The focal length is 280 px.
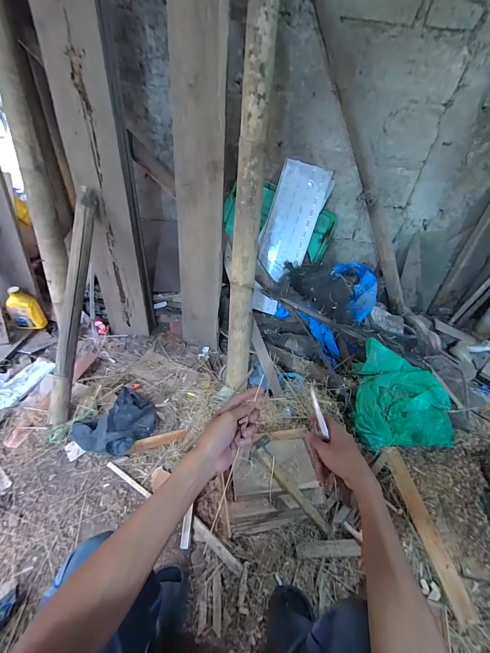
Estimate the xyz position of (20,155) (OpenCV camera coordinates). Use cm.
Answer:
(-76.6, -58.4, 96.1)

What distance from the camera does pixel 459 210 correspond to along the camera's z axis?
1.276 metres

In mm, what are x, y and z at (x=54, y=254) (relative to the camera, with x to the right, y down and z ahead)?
(-765, -291, 1146)

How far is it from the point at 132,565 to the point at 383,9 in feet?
5.198

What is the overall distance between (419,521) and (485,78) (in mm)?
1528

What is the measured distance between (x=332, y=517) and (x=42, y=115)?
1746 millimetres

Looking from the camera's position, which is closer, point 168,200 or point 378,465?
point 378,465

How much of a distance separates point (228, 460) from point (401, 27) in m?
1.461

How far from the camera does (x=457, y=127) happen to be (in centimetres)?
108.8

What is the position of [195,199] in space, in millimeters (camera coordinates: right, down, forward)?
(-172, -442, 973)

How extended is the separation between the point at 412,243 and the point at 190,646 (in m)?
1.571

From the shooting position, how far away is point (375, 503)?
39.0 cm

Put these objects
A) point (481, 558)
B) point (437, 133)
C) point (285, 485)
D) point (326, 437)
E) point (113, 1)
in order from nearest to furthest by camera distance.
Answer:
point (326, 437), point (285, 485), point (481, 558), point (113, 1), point (437, 133)

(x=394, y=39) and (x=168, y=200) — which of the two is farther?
(x=168, y=200)

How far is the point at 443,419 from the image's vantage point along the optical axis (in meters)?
0.904

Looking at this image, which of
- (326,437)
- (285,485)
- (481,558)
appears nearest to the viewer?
(326,437)

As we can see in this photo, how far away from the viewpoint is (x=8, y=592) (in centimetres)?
70.1

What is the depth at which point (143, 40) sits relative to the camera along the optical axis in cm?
104.0

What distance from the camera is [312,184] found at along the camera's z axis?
1.225m

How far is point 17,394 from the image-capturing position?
1070 mm

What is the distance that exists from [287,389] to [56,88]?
3.981 feet

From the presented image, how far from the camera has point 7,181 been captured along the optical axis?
1063mm

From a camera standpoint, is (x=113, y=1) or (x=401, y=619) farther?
(x=113, y=1)
